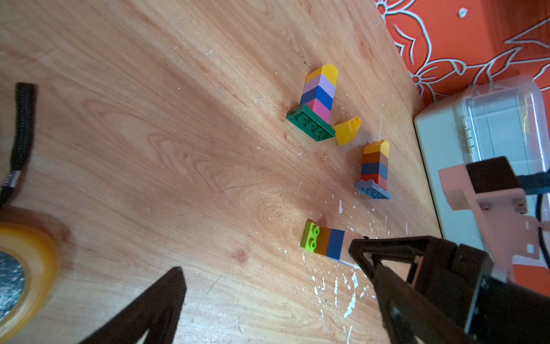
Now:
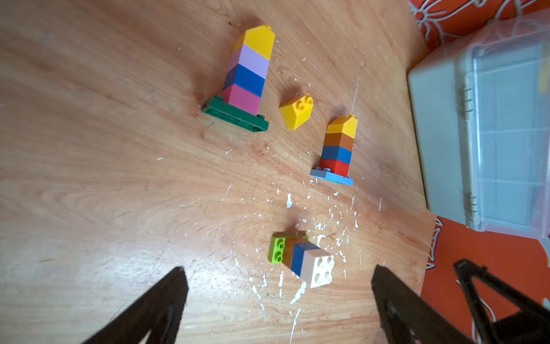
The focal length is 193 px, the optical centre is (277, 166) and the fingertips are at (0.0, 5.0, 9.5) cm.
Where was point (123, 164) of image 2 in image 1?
[237, 147]
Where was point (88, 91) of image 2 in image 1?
[224, 90]
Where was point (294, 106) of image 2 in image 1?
[349, 124]
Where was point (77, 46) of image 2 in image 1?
[223, 60]
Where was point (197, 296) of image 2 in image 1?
[274, 283]
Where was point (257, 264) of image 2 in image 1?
[318, 263]
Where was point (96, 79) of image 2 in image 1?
[229, 83]
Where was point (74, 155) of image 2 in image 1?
[209, 133]
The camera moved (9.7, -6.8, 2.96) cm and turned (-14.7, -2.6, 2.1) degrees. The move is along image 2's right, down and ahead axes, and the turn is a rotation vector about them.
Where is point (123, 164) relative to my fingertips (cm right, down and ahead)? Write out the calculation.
Match in image 1: (237, 147)
Lens distortion: small
With the camera's turn undone = (237, 147) rotated by (14.7, 2.6, -2.1) degrees = (242, 96)
Parallax in x = 242 − 123 = 119 px
Pixels from centre = 242 − 277 = -35 px
Depth = (focal length × move right − pixels from centre × move ahead) ÷ parallax = (193 × 9.7 − (-35) × 2.96) ÷ 119 = (1872.1 − (-103.6)) ÷ 119 = 1975.7 ÷ 119 = 16.6 cm
Right of the camera = (x − centre x) × depth ÷ focal length = (123 − 277) × 16.6 ÷ 193 = -13.2 cm
Down from the camera = (y − centre y) × depth ÷ focal length = (164 − 166) × 16.6 ÷ 193 = -0.2 cm
Offset = (right, down, depth) − fingertips = (-13.2, -0.2, 16.6) − (0.0, 5.0, 9.5) = (-13.2, -5.2, 7.1) cm
Between the fingers? no
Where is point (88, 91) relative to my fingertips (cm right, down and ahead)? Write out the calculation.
Match in image 1: (224, 90)
Lens distortion: small
With the camera's turn undone = (224, 90) rotated by (14.7, 2.6, -2.1) degrees = (222, 29)
Parallax in x = 222 − 88 = 134 px
Pixels from centre = 222 − 277 = -55 px
Depth = (focal length × move right − pixels from centre × move ahead) ÷ parallax = (193 × 9.7 − (-55) × 2.96) ÷ 134 = (1872.1 − (-162.8)) ÷ 134 = 2034.9 ÷ 134 = 15.2 cm
Right of the camera ≈ -15.0 cm
Down from the camera ≈ -5.5 cm
Offset = (right, down, depth) − fingertips = (-15.0, -5.5, 15.2) − (0.0, 5.0, 9.5) = (-15.0, -10.5, 5.7) cm
Between the fingers? no
